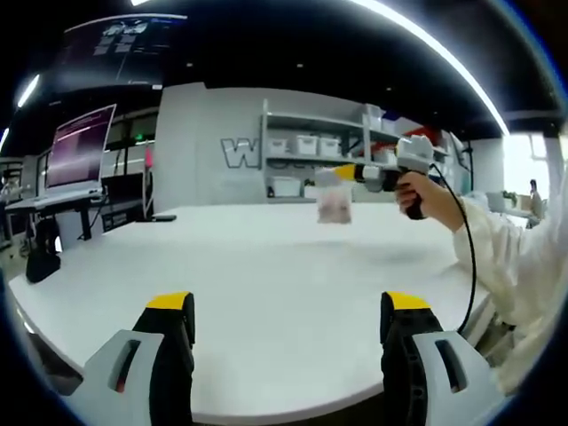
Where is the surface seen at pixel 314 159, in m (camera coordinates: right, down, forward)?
(0.368, -0.709, 2.425)

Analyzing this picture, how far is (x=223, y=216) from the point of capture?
76.9 cm

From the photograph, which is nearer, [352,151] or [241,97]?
[241,97]

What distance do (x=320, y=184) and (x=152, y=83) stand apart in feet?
1.866

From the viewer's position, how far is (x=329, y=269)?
0.270m

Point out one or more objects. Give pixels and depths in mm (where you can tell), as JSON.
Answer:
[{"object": "stand", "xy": [80, 146]}, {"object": "small clear resealable bag", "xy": [335, 204]}, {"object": "white table", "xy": [266, 284], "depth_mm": 226}]

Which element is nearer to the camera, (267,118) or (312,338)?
(312,338)

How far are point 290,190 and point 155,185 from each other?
6.720ft

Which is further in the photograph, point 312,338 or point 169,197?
point 169,197

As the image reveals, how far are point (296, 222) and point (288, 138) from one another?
2.530 meters

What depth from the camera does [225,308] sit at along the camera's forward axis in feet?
0.553

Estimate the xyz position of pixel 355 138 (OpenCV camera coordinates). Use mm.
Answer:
(1288, -1403, 3187)

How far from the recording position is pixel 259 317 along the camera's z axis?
0.159 metres

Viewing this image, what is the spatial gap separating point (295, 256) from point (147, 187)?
109.39 inches

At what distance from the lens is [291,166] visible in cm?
299.4

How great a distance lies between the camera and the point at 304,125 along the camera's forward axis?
8.675 ft

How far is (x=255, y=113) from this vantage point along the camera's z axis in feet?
9.030

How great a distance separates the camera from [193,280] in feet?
0.726
